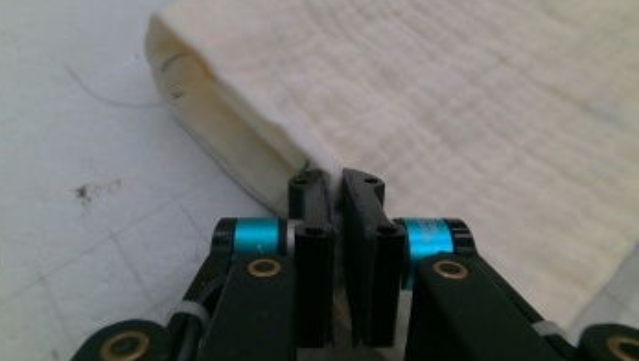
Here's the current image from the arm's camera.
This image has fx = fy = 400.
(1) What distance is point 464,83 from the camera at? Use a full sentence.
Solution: Relative to the camera, point 464,83 sits at a depth of 6.1 inches.
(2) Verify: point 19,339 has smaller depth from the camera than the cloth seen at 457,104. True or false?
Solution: true
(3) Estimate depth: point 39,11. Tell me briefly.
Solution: The camera depth at point 39,11 is 6.0 inches.
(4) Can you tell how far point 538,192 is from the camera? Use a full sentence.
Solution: The estimated depth of point 538,192 from the camera is 5.2 inches.
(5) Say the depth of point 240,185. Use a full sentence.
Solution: From the viewpoint of this photo, point 240,185 is 4.1 inches away.
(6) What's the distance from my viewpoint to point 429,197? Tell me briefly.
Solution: The picture puts point 429,197 at a depth of 4.4 inches.
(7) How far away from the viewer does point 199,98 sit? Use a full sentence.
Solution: The distance from the camera to point 199,98 comes out to 4.5 inches.
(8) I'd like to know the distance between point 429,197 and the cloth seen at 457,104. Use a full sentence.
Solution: Measured point to point, point 429,197 and the cloth seen at 457,104 are 2.0 inches apart.
